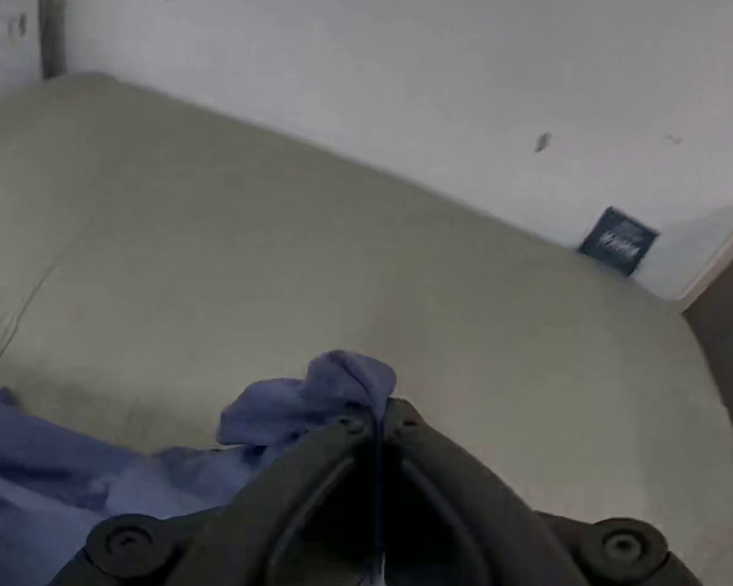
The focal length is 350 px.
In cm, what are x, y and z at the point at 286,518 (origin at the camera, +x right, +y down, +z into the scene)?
(-1.6, 4.4, 5.9)

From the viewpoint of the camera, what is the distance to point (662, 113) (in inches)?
19.33

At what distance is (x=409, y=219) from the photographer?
634 mm

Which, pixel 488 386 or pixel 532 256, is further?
pixel 532 256

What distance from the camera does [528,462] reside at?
37.3cm

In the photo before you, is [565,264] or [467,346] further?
[565,264]

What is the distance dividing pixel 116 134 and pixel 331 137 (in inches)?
19.77

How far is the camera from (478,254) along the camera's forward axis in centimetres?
61.7

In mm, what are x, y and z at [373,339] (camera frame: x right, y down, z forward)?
(9, 59, 444)

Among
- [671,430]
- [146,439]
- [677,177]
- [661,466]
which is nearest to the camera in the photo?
[146,439]

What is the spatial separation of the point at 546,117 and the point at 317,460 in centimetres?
75.4

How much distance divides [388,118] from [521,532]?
2.561ft

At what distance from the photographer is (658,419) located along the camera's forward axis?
17.12 inches

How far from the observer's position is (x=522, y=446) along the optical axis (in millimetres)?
386

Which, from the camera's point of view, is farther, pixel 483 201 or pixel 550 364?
pixel 483 201

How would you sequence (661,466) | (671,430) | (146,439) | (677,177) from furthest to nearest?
1. (677,177)
2. (671,430)
3. (661,466)
4. (146,439)

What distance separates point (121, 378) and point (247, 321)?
166 millimetres

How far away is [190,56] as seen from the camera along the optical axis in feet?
2.350

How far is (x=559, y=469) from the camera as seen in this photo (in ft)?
1.210

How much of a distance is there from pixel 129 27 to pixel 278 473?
4.021 feet

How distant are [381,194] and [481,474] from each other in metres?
0.643

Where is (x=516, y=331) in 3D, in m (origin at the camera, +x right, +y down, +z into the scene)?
(0.227, 0.064, 0.509)

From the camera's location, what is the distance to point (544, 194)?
0.714m
